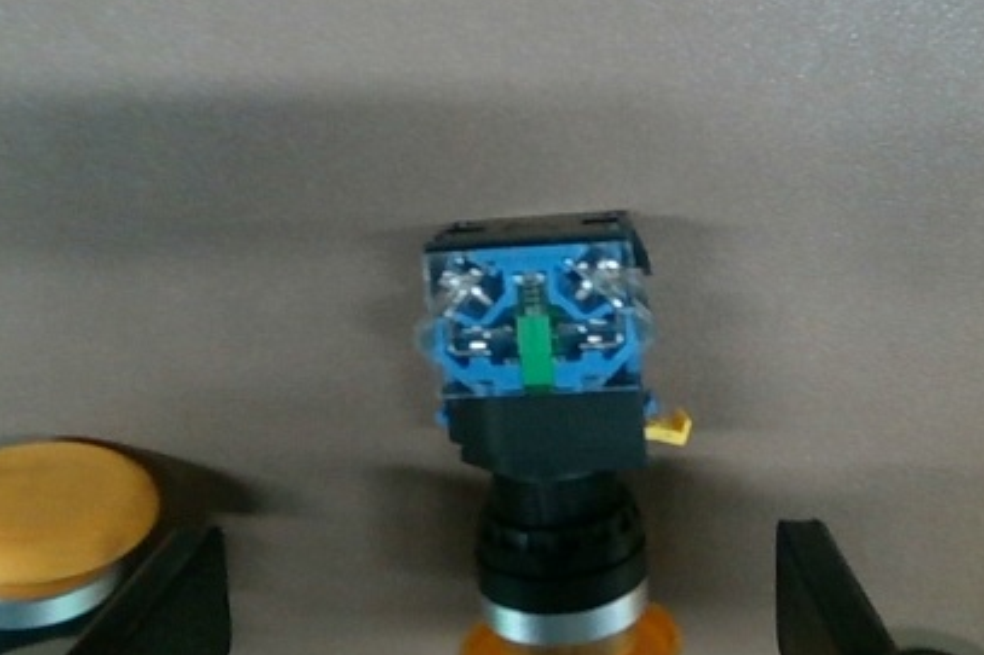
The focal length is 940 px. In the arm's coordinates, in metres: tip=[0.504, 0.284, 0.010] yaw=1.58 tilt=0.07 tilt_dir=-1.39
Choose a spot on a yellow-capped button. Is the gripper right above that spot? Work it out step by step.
Yellow-capped button: at (540, 429)
Spot straight below the gripper: (502, 542)
Error right in the image ≈ 0.008 m
Error up in the image ≈ 0.026 m
Image right, in the arm's axes = (cos(yaw), sin(yaw)) = (cos(1.58), sin(1.58)) = (-0.009, 1.000)
Image up, in the arm's axes = (-sin(yaw), cos(yaw)) = (-1.000, -0.009)
Move = error right * image right + error up * image up = 0.008 * (-0.009, 1.000) + 0.026 * (-1.000, -0.009) = (-0.026, 0.008) m
New position = tip + move = (0.504, 0.284) + (-0.026, 0.008) = (0.478, 0.292) m
Distance to move = sqrt((-0.026)^2 + 0.008^2) = 0.027 m
Lined up (within 0.02 m)? 0.027 >= 0.02, so no
